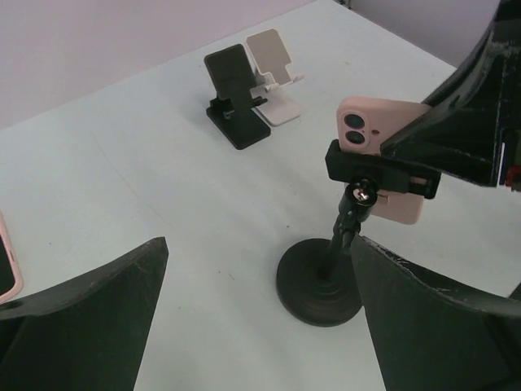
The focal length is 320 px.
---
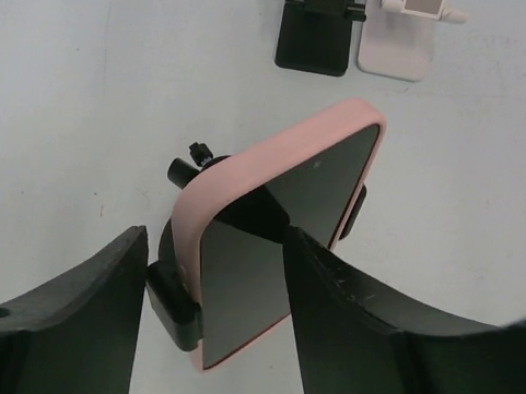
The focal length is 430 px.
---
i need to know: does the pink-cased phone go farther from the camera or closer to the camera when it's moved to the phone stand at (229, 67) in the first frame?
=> farther
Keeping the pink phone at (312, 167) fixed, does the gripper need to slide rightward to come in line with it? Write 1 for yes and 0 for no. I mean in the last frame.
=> 1
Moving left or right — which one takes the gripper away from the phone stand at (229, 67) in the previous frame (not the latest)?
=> right
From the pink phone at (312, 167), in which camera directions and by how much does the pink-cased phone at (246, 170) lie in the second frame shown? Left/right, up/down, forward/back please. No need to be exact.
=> left: 21 millimeters, down: 2 millimeters, back: 12 millimeters
